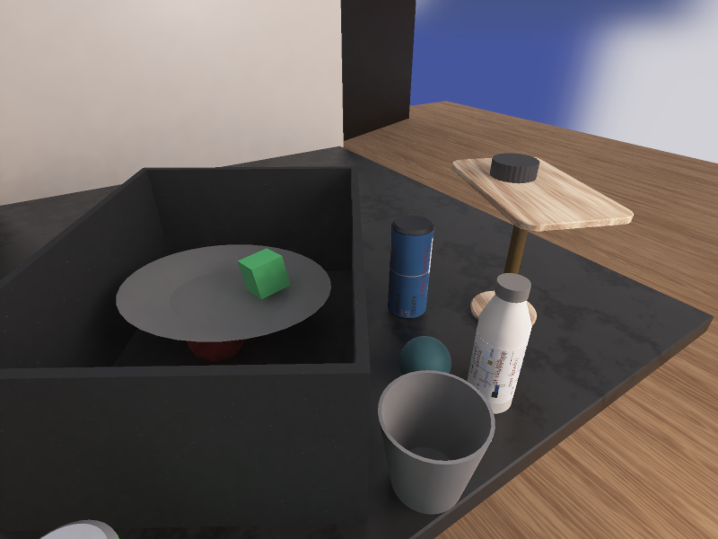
For my depth test, please say which of the cup at [433, 432] and the plate at [218, 296] is the farther object. -> The plate.
How far into the scene is the cap at [514, 168], counting from the camera? Measure in centimeters. -> 49.2cm.
Compute the norm of the vector from the cup at [433, 432] to point [317, 408]. Measure in centimeters. -> 16.7cm.
Is point [161, 24] further back in the scene than the cube at [264, 273]? -> Yes.
What is the depth value of point [356, 449]? Measure in centimeters. -> 30.3cm.
